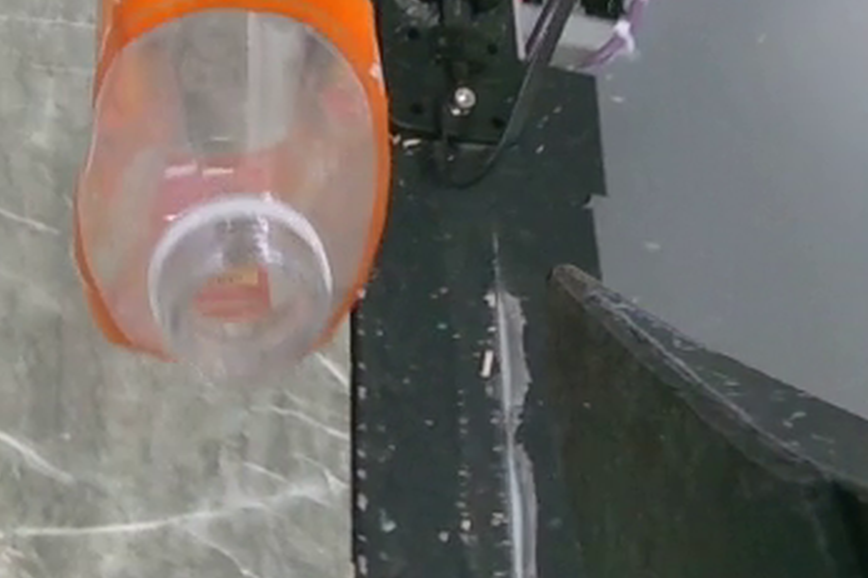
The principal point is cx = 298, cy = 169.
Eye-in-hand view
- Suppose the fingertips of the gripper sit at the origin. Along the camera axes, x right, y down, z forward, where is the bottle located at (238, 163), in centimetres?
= (-0.5, -1.9, 3.2)
